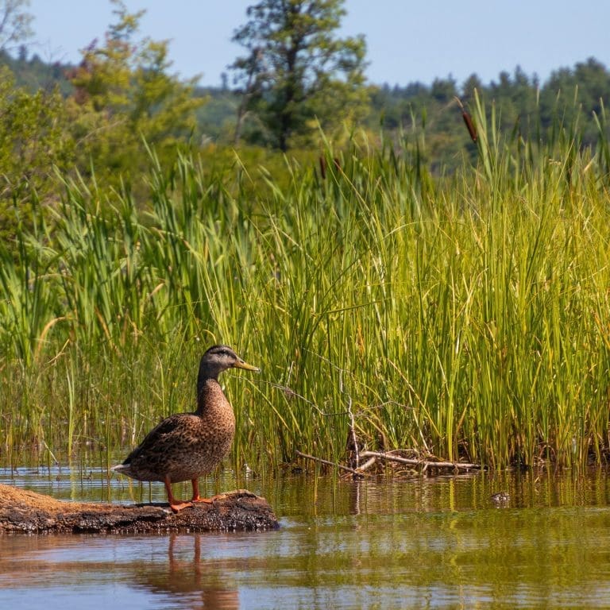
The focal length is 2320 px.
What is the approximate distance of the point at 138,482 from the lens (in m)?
15.2

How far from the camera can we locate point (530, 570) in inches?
338

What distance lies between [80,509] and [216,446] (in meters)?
0.81

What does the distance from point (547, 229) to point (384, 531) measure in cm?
509

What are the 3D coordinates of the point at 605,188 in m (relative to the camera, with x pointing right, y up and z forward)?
(2.25, 0.87, 17.41)

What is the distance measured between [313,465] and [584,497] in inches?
124

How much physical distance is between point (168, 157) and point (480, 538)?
2716 inches

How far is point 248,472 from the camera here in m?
15.5

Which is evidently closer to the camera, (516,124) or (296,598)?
(296,598)

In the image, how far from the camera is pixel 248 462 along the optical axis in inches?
625

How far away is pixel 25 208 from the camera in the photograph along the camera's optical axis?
32281 millimetres

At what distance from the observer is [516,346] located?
14.7m

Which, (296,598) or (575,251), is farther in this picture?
(575,251)

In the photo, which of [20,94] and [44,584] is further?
[20,94]

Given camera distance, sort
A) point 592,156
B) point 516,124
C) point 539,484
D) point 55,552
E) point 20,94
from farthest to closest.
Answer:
point 20,94, point 592,156, point 516,124, point 539,484, point 55,552

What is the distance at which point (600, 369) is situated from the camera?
1479 cm

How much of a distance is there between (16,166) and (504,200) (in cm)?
2023

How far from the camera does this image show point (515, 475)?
1440cm

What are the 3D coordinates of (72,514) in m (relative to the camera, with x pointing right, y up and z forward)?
(-1.11, -1.00, 11.05)

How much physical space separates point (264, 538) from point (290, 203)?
9.15m

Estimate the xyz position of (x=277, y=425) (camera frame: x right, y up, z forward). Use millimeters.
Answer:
(-186, -819, 15805)

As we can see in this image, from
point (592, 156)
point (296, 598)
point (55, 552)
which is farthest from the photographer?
point (592, 156)

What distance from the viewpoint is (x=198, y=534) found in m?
10.9
